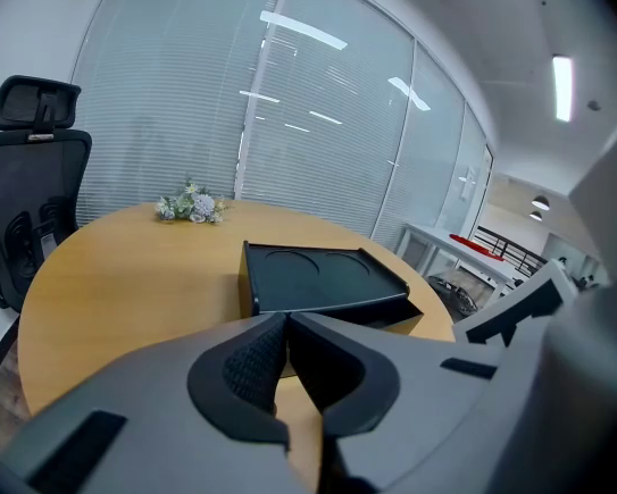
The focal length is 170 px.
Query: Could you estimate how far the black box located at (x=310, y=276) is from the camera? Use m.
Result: ~0.232 m
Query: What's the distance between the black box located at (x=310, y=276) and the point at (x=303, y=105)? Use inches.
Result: ~37.2 in
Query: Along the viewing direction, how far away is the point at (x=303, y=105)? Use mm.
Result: ~745 mm
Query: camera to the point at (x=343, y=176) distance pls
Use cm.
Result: ~104.7 cm
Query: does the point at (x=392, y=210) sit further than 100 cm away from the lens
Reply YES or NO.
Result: YES
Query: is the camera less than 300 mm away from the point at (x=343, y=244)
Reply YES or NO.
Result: NO
